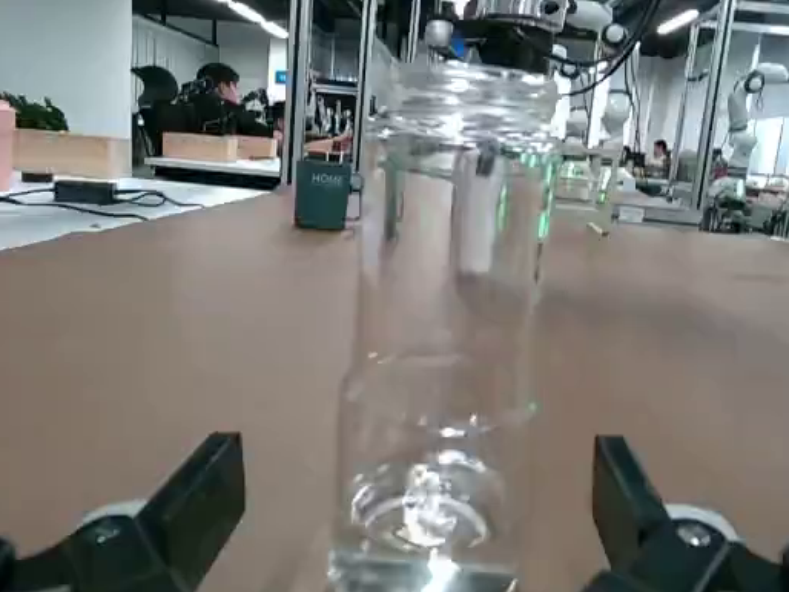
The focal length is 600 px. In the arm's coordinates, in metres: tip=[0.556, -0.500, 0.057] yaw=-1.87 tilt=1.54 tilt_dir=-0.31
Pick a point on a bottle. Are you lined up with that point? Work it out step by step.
Bottle: pixel (444, 362)
Going straight down, the gripper lands at: (411, 578)
Offset right in the image ≈ 0.004 m
Offset up in the image ≈ 0.016 m
Image right, in the arm's axes = (cos(yaw), sin(yaw)) = (cos(-1.87), sin(-1.87)) = (-0.295, -0.956)
Image up, in the arm's axes = (-sin(yaw), cos(yaw)) = (0.956, -0.295)
Move = offset right × image right + offset up × image up = 0.004 × (-0.295, -0.956) + 0.016 × (0.956, -0.295) = (0.014, -0.009) m
Goal = tip + move = (0.556, -0.500) + (0.014, -0.009) = (0.570, -0.509) m
Distance to move = √(0.014² + (-0.009)²) = 0.017 m
Lined up (within 0.02 m)? 0.017 < 0.02, so yes
